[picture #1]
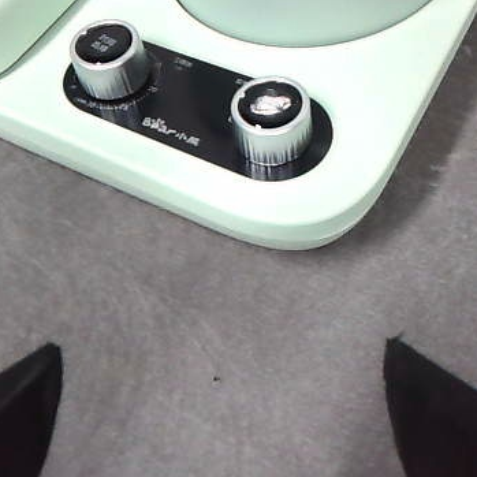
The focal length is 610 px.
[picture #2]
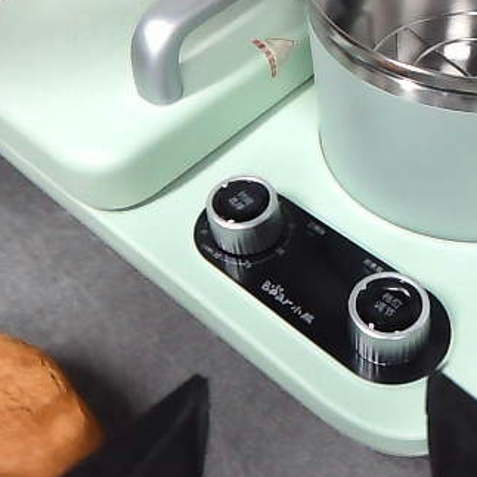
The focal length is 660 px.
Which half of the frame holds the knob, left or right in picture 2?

right

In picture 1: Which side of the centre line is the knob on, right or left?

left

